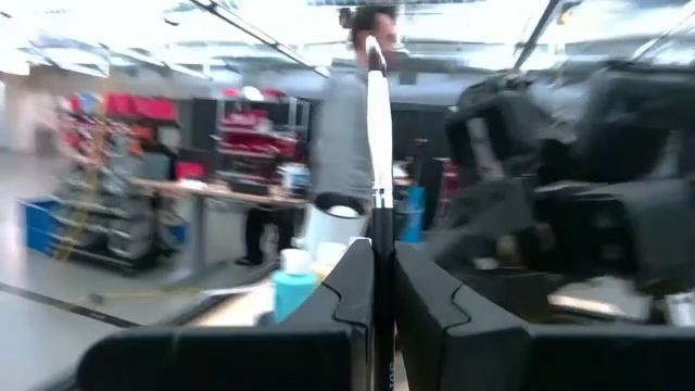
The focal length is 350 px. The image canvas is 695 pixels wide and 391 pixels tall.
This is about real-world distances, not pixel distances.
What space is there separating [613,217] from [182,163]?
9.320ft

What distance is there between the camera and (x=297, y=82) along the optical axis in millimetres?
5135

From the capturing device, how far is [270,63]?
5.112 meters

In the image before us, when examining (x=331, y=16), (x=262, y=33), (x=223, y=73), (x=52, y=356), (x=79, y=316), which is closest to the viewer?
(x=52, y=356)

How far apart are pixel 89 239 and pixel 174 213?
66.0cm

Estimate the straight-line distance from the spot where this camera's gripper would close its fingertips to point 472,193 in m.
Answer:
0.129

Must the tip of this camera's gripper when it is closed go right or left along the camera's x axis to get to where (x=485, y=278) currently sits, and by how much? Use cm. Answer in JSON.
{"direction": "right", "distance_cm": 6.8}

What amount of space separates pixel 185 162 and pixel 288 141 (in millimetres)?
2351

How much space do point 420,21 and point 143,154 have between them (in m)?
3.183

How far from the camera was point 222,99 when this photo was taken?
499.7 centimetres

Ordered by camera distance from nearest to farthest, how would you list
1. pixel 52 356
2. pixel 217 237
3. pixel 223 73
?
pixel 52 356, pixel 217 237, pixel 223 73

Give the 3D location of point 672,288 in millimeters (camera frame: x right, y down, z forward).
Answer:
(165, 46, 178)

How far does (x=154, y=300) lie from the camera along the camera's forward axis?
238.7 centimetres

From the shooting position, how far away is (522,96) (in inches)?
8.53

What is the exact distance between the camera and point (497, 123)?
0.217 metres

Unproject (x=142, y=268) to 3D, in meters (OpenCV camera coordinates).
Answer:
(-1.705, 0.576, 2.865)

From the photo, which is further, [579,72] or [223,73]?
[223,73]

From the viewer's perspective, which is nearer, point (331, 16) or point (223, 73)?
point (331, 16)

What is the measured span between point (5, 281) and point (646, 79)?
3469 millimetres

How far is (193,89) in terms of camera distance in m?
5.004

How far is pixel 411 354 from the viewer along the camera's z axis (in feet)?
0.259

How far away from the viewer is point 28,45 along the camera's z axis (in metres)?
4.466

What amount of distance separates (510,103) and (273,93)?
525.2cm

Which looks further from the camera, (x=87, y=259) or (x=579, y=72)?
(x=579, y=72)

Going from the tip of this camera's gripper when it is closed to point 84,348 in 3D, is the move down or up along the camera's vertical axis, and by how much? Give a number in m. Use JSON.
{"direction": "down", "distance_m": 0.764}

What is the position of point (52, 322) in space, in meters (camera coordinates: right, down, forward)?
(-1.734, 0.718, 2.025)

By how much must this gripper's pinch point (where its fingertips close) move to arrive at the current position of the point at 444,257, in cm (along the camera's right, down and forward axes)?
(4.3, 1.4, 8.9)
